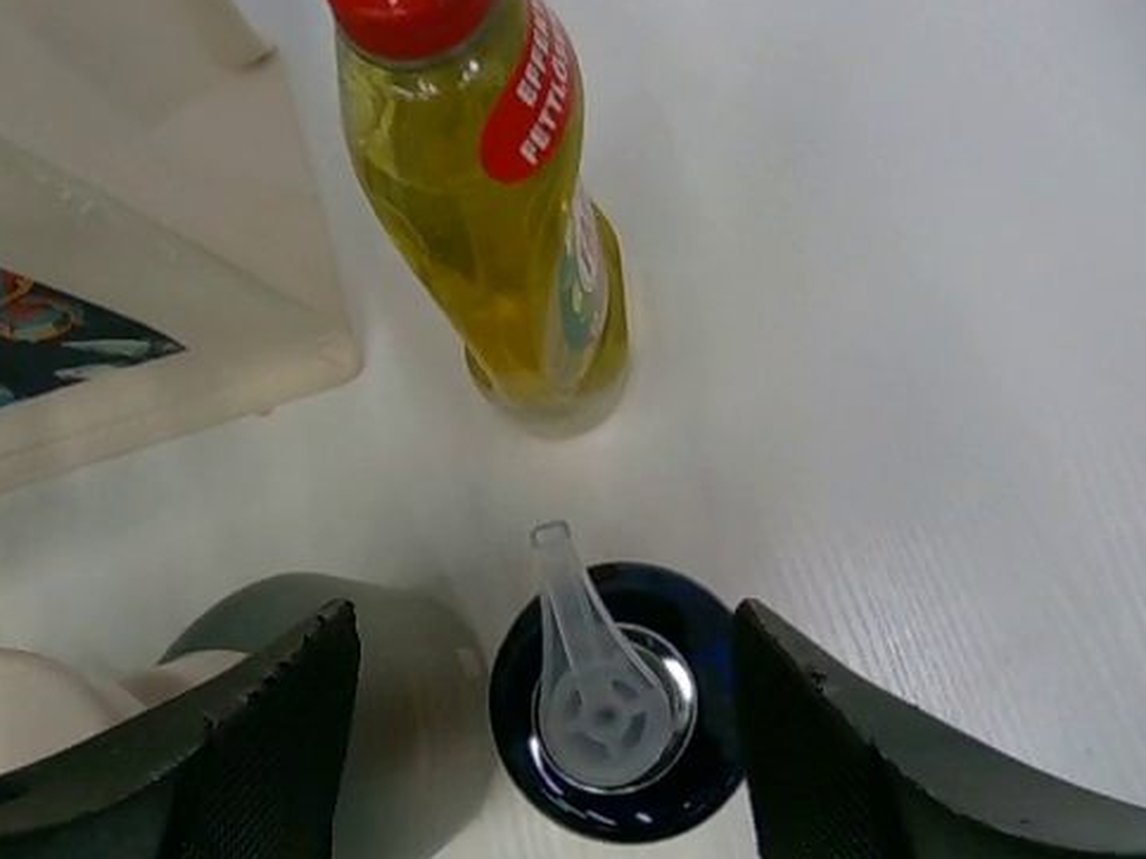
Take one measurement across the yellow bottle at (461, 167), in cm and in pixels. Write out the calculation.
Physical size: about 4.5 cm
Opposite edges: (365, 190), (580, 140)
Size in pixels = sqrt((580 - 365)^2 + (190 - 140)^2) = 221 px
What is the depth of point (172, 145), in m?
0.309
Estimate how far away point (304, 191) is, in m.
0.359
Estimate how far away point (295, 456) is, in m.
0.344
